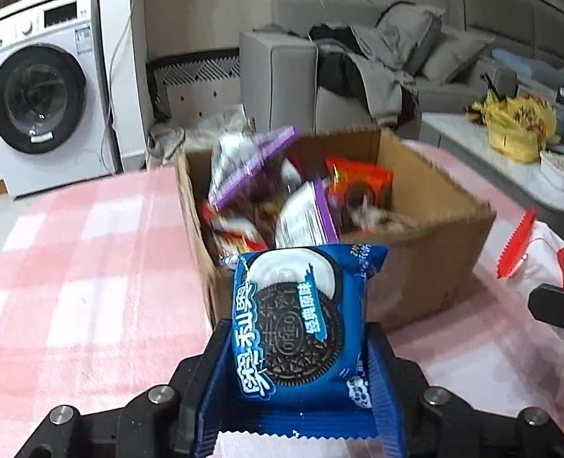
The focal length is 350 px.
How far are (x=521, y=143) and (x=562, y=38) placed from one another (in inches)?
128.87

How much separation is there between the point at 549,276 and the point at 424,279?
0.100 m

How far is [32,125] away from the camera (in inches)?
51.27

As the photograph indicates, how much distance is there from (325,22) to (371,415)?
7.366ft

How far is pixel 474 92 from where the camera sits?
1571 mm

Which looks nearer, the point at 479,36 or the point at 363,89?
the point at 363,89

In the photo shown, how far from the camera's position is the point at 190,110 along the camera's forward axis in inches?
83.13

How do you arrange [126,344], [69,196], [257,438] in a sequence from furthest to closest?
1. [69,196]
2. [126,344]
3. [257,438]

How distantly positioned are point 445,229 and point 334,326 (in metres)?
0.127

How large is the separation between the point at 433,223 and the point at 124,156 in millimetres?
1672

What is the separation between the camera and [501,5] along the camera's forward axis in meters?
2.054

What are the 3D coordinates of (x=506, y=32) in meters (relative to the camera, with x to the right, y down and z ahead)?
(1.934, -1.765, 2.178)

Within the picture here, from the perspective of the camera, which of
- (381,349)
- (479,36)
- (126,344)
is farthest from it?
(479,36)

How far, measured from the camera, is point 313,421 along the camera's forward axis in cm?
8.7

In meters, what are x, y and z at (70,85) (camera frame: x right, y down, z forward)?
(-0.950, -0.643, 1.228)

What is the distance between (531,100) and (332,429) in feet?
4.145

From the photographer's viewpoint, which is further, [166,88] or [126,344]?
[166,88]

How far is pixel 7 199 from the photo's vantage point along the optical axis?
1.507 metres

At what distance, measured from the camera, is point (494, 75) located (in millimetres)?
1581

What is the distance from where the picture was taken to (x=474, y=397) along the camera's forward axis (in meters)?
0.195

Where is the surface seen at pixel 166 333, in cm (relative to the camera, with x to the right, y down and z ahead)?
(-9.6, 8.4, 26.1)

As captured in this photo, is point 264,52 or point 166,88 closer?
point 264,52

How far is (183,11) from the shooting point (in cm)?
175.8
